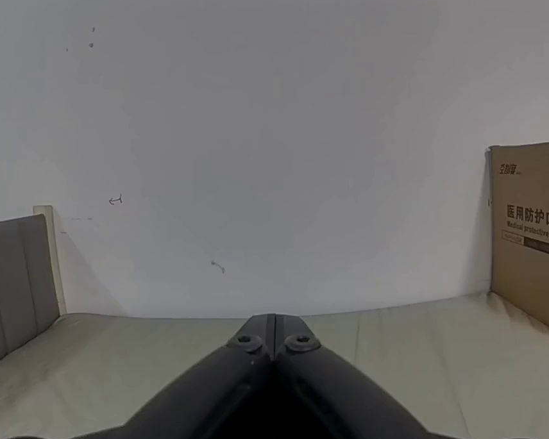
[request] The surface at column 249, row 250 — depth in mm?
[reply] 1148 mm
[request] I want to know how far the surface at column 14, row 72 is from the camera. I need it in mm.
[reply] 1078 mm
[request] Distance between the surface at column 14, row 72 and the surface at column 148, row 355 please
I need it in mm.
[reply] 1136 mm
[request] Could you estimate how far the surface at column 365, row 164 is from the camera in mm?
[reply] 1104 mm
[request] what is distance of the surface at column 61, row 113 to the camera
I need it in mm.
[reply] 1098 mm
